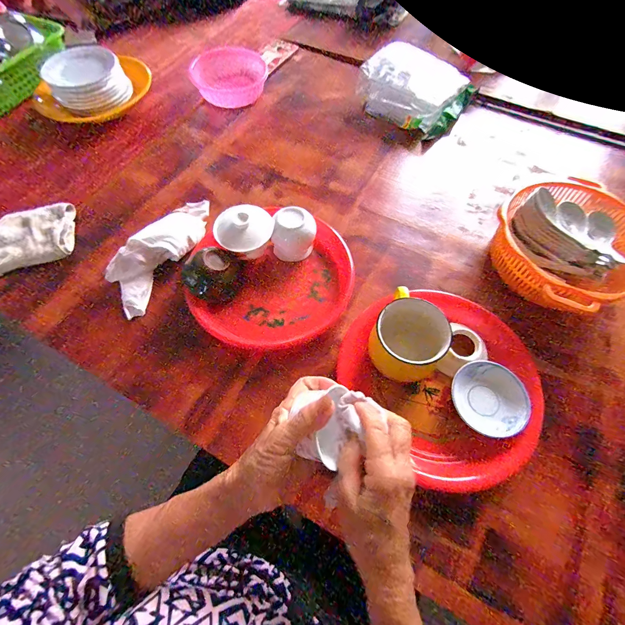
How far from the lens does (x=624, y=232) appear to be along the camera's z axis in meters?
0.475

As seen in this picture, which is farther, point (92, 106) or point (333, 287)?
point (92, 106)

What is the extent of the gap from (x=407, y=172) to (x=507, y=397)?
0.447 meters

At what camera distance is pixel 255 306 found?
1.602 ft

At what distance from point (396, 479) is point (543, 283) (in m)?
0.343

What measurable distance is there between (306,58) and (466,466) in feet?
3.198

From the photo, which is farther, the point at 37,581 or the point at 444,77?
the point at 444,77

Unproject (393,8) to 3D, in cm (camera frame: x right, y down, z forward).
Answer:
(22.3, -83.6, 86.3)

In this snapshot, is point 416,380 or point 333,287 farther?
point 333,287

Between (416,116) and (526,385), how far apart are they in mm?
560

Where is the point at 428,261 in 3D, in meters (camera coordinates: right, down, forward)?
(0.198, -0.086, 0.534)

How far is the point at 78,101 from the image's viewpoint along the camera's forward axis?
662 mm

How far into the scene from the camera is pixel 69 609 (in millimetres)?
239

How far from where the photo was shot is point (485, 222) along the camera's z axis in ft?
1.860

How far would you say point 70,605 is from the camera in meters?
0.241

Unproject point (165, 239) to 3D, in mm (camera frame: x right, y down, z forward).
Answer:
(-231, -114, 493)

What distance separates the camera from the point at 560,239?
18.03 inches

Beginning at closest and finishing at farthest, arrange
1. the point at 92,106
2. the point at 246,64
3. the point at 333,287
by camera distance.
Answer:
the point at 333,287, the point at 92,106, the point at 246,64

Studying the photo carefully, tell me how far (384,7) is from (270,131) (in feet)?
1.878

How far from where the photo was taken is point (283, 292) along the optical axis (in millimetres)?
496

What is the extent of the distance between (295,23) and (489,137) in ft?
2.179

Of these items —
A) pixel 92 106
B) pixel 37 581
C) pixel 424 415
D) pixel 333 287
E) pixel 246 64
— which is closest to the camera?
pixel 37 581

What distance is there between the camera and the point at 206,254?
463 millimetres
